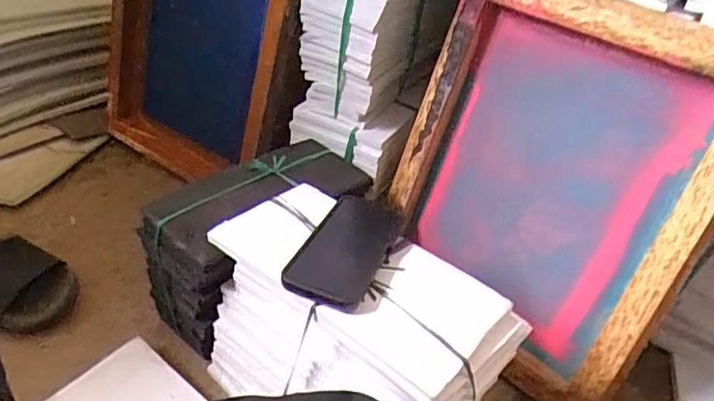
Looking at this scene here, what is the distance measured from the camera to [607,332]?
67.5 centimetres

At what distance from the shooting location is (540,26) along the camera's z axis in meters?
0.664

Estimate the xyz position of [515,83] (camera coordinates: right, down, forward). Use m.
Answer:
(0.195, -0.144, 0.711)

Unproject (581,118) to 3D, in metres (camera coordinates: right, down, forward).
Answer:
(0.262, -0.096, 0.676)

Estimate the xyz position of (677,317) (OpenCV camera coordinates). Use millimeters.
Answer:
(438, 161, 798)

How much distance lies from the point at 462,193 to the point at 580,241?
159 mm

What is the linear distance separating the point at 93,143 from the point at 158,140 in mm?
113

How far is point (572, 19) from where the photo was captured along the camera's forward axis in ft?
2.093

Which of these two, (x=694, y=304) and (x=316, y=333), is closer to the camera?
(x=316, y=333)

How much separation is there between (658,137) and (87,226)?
0.813m

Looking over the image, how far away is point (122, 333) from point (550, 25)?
2.193ft

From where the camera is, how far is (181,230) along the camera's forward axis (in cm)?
65.3

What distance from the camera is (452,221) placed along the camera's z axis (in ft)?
2.585

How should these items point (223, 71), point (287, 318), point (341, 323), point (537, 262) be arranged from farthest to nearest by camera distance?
point (223, 71)
point (537, 262)
point (287, 318)
point (341, 323)

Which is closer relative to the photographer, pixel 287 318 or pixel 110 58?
pixel 287 318

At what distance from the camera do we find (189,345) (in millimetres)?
766

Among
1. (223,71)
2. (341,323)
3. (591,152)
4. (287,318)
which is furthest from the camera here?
(223,71)

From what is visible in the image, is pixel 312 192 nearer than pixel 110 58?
Yes

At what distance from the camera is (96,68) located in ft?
3.562

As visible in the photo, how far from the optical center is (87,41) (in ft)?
3.388

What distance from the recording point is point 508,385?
0.762 m

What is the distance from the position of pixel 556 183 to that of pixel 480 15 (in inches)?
8.88

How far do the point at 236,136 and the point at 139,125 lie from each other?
19.2cm
